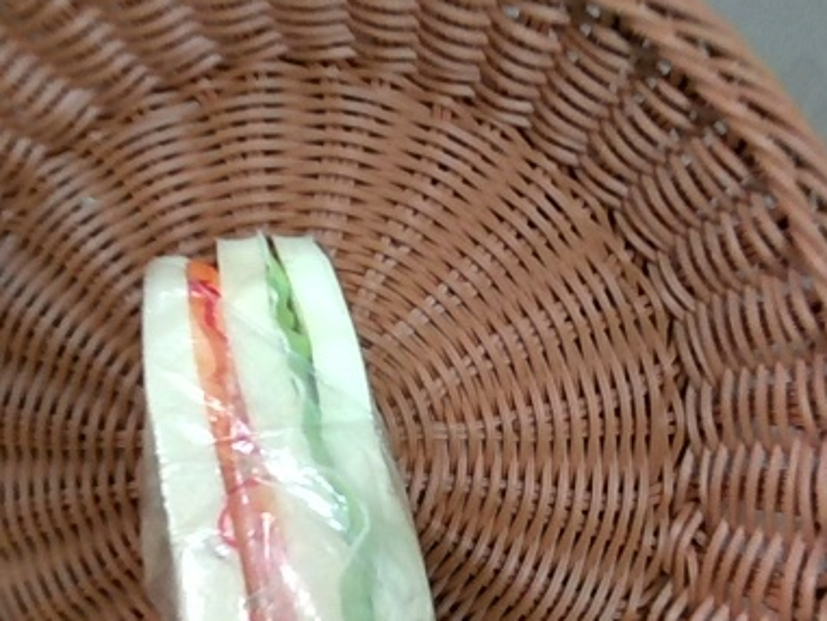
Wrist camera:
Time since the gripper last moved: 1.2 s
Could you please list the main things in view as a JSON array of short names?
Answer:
["wrapped sandwich", "basket"]
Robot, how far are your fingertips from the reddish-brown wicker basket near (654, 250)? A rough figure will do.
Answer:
14 cm
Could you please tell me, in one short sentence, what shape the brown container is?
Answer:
The brown container is round.
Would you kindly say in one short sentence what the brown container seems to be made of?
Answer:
It seems to be made of woven wicker.
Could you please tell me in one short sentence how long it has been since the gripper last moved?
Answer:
It has been 1.2 s since the gripper last moved.
